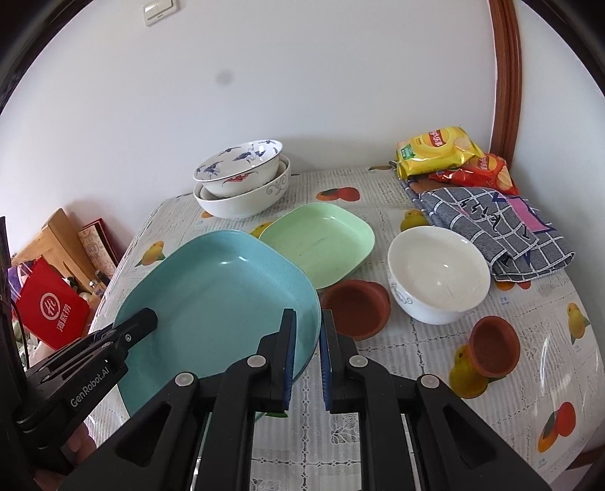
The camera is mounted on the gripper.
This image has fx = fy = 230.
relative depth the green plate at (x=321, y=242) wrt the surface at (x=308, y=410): 6.1 in
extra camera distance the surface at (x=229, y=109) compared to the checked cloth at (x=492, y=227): 5.4 in
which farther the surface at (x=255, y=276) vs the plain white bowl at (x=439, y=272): the plain white bowl at (x=439, y=272)
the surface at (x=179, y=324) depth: 6.0 in
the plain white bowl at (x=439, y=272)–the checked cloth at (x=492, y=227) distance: 5.6 in
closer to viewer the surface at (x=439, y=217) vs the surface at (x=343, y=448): the surface at (x=343, y=448)
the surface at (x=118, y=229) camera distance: 24.1 in
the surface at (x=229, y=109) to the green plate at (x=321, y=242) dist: 14.5 in
